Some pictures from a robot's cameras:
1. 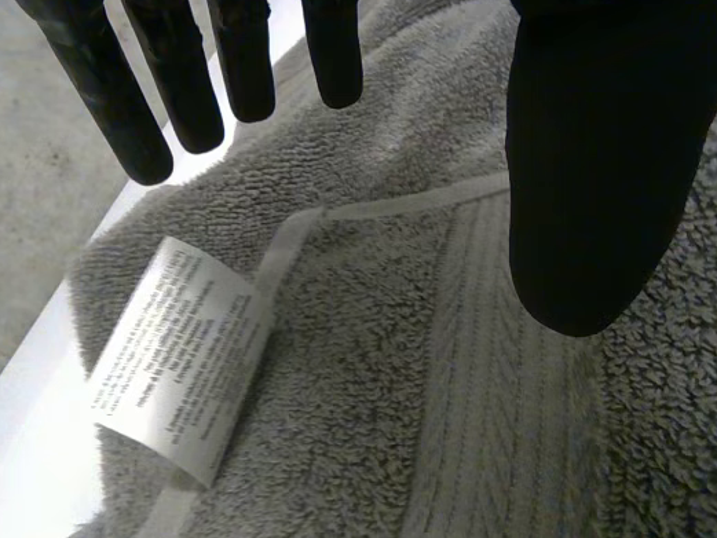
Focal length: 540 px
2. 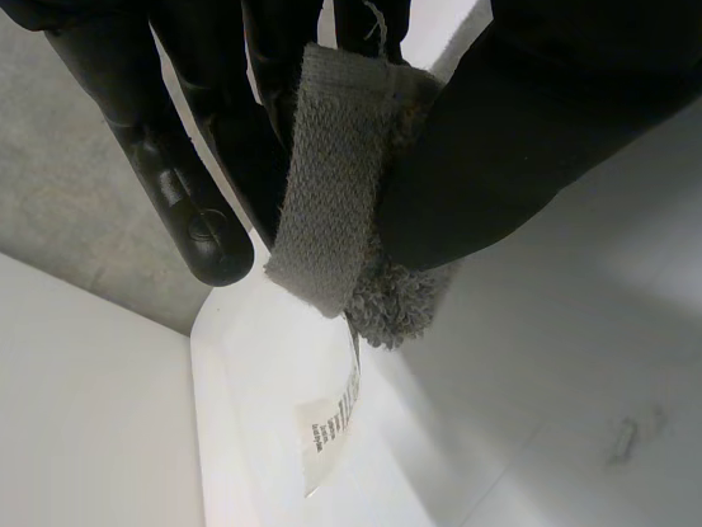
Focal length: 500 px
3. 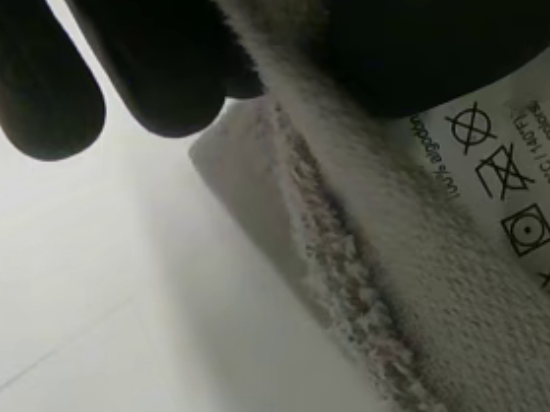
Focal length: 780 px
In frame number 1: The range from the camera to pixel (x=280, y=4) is 63.4 cm.
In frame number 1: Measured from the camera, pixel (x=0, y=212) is 52.4 cm away.
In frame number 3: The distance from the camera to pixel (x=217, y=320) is 22.9 cm.
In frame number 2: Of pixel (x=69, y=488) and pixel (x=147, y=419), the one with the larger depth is pixel (x=147, y=419).
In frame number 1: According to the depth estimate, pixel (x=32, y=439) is 34.1 cm from the camera.
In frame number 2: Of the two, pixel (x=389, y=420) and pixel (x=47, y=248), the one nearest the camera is pixel (x=389, y=420).
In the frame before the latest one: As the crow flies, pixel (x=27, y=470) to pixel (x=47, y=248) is 27.4 cm.
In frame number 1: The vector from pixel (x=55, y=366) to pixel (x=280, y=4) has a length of 47.7 cm.
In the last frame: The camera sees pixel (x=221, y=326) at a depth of 22.7 cm.
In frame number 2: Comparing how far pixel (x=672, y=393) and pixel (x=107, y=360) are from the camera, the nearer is pixel (x=672, y=393).
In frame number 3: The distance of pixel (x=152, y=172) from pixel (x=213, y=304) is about 7.5 cm.
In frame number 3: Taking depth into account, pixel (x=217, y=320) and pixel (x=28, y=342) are 8.2 cm apart.
